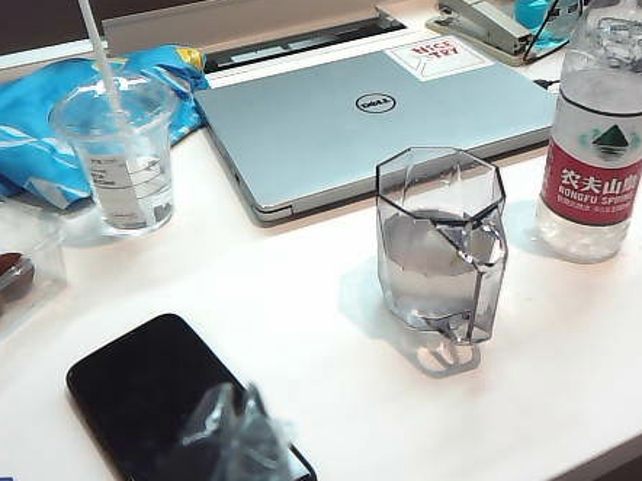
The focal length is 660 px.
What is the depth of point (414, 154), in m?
0.435
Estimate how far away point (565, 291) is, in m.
0.462
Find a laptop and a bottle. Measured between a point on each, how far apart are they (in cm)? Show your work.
Laptop: at (302, 135), depth ≈ 61.3 cm
Bottle: at (622, 48), depth ≈ 40.3 cm
Difference in the image plane ≈ 19.9 cm
Depth difference = 61.3 - 40.3 = 21.0 cm
Straight-line distance = √(difference in the image plane² + depth difference²) = √(19.9² + 21.0²) = 28.9 cm
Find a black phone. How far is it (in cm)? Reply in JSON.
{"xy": [137, 387], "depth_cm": 40.0}
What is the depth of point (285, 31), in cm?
88.4
